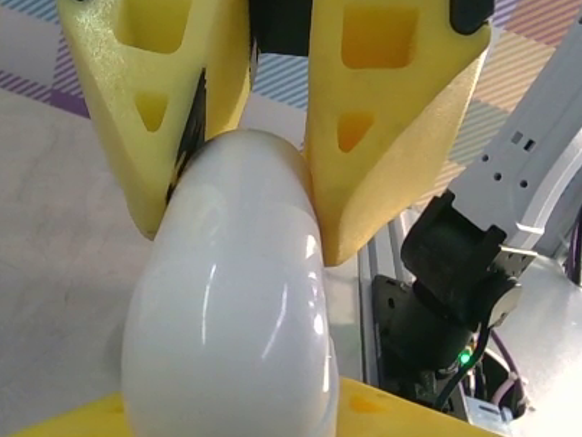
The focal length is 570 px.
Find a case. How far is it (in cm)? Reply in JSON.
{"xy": [229, 339], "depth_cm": 5.4}
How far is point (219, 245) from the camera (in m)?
0.062
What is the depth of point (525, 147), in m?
0.396
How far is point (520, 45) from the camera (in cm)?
67.5
